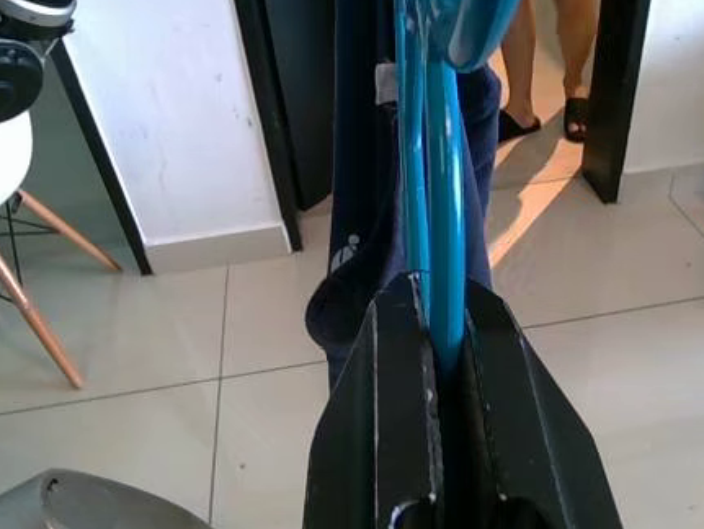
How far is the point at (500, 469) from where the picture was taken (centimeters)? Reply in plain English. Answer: The point at (500, 469) appears at a camera distance of 6.5 cm.
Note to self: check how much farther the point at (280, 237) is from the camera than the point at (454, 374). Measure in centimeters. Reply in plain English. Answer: Relative to the point at (454, 374), the point at (280, 237) is further back by 138.8 cm.
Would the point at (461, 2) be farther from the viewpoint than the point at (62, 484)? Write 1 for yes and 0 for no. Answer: 0
